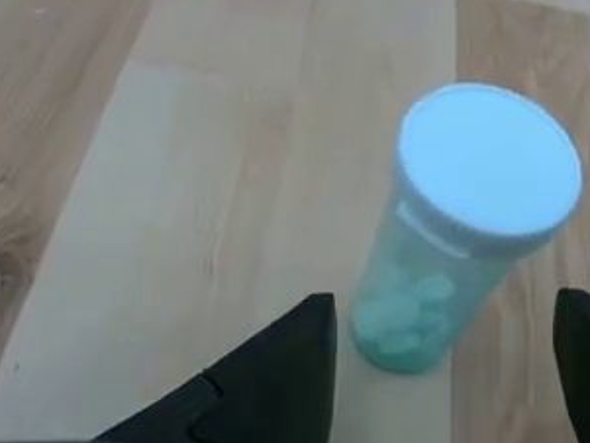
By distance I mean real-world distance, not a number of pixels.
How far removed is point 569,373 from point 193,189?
92 millimetres

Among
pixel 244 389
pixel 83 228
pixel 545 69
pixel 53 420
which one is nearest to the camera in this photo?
pixel 244 389

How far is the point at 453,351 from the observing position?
0.438 feet

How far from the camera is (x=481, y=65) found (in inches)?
7.07

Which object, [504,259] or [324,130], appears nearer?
[504,259]

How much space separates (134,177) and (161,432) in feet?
0.312

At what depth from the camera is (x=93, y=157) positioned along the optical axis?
153 millimetres

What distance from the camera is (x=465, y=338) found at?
0.135 m

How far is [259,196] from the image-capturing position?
0.151 meters

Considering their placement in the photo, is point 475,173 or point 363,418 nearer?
point 475,173

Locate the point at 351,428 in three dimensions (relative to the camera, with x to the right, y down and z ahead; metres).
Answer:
(0.011, 0.040, 0.124)

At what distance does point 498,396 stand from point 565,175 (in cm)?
6.4

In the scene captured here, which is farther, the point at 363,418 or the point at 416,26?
the point at 416,26

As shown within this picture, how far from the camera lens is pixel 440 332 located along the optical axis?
4.36 inches

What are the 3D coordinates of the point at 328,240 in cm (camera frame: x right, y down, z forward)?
(0.8, 0.4, 14.6)

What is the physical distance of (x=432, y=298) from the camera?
0.099 metres

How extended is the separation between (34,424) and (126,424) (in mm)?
65

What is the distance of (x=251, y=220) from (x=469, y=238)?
2.98 inches

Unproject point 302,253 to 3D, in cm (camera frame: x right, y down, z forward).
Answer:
(0.2, 0.7, 14.4)

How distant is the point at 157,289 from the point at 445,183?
77 millimetres

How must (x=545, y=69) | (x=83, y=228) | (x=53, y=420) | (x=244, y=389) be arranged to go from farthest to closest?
1. (x=545, y=69)
2. (x=83, y=228)
3. (x=53, y=420)
4. (x=244, y=389)

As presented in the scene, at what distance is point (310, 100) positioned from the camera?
0.167m

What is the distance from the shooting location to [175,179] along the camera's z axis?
0.152 meters
